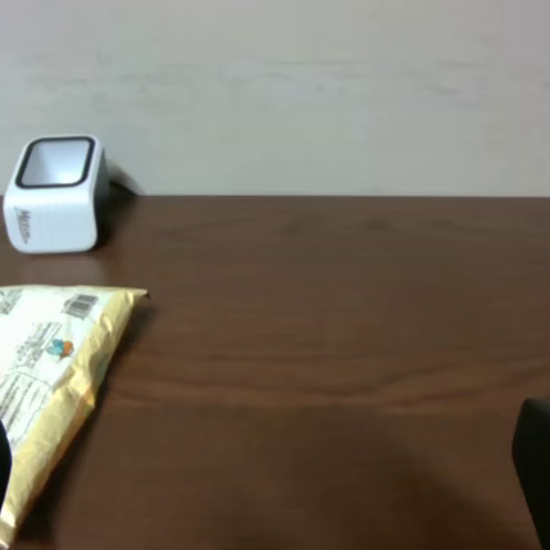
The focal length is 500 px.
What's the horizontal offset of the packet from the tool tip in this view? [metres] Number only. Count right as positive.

-0.146

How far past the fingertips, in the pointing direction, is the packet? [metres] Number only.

0.177

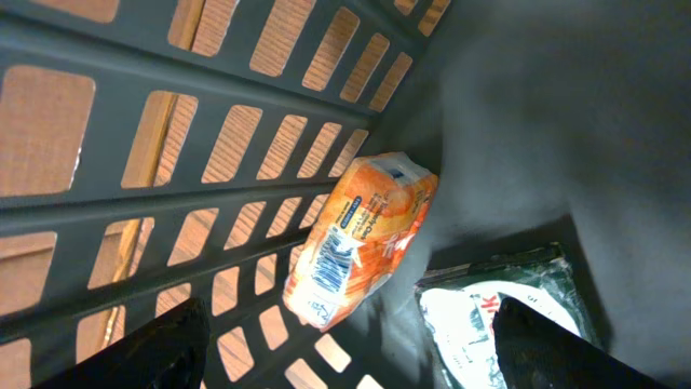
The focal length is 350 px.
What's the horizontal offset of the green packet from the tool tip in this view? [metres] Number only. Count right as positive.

0.049

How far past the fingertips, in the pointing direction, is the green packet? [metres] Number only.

0.045

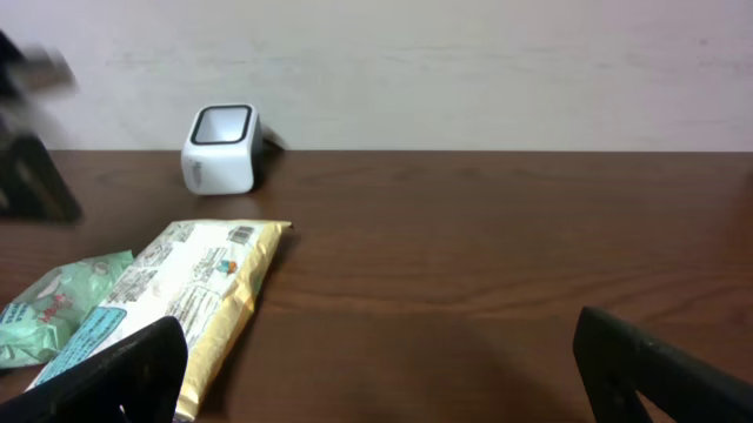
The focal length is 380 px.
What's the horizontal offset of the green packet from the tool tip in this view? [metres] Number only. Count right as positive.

-0.240

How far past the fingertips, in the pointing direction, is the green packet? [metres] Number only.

0.143

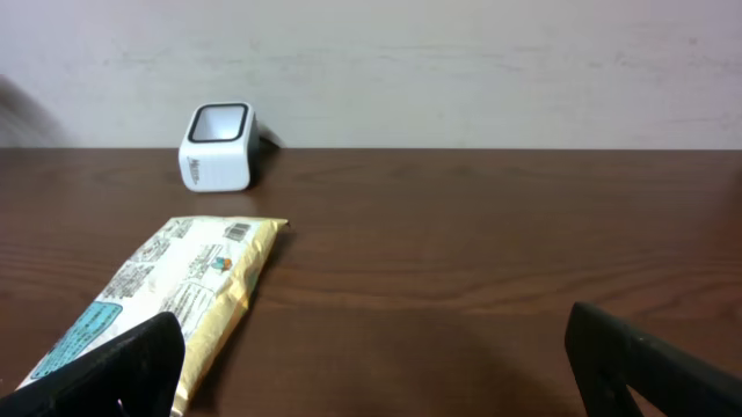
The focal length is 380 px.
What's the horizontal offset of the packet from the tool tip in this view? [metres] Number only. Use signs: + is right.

-0.146

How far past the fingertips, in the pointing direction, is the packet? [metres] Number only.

0.177

